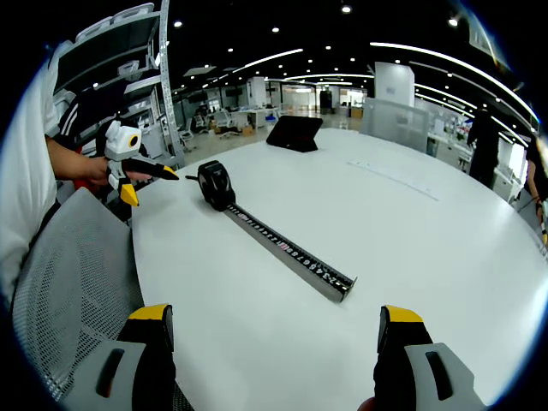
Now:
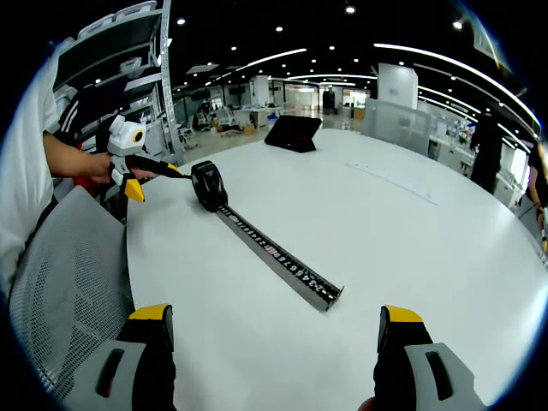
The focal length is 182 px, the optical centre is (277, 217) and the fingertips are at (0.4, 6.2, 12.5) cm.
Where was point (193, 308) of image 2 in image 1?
[195, 307]
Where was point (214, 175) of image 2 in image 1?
[222, 174]
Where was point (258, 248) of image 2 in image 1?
[270, 244]
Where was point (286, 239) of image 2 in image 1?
[296, 235]
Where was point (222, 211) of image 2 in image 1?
[230, 210]
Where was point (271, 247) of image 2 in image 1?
[282, 242]
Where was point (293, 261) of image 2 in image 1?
[306, 256]
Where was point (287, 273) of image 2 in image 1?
[300, 267]
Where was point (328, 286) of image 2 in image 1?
[341, 278]
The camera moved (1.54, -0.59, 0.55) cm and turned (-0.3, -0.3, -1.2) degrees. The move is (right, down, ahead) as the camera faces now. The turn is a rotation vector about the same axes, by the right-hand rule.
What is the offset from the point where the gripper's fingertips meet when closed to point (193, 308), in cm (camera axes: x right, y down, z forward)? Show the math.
Match in image 1: (195, 307)
Lens distortion: too large to triangulate
Depth ≈ 17.1 cm
Right of the camera ≈ -9.4 cm
Down from the camera ≈ 10.3 cm
From the fingertips = (right, down, depth) − fingertips = (-9.4, 10.3, 17.1) − (0.4, 6.2, 12.5) = (-9.8, 4.1, 4.6) cm
Would closing now pinch that exact spot? no
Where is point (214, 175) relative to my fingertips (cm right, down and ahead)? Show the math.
Match in image 1: (222, 174)
Lens distortion: small
Without the rotation = (222, 174) rotated by (0.3, 0.3, 1.2) degrees = (224, 172)
Shift in x = 224 − 214 = 10 px
Pixels from centre = 224 − 277 = -53 px
Depth = (focal length × move right − pixels from centre × move ahead) / shift = (182 × 1.54 − (-53) × 0.55) / 10 = (280.28 − (-29.15)) / 10 = 309.43 / 10 = 30.9 cm
Right of the camera ≈ -11.4 cm
Down from the camera ≈ -7.5 cm
From the fingertips = (right, down, depth) − fingertips = (-11.4, -7.5, 30.9) − (0.4, 6.2, 12.5) = (-11.8, -13.7, 18.4) cm
Would closing now pinch that exact spot? no
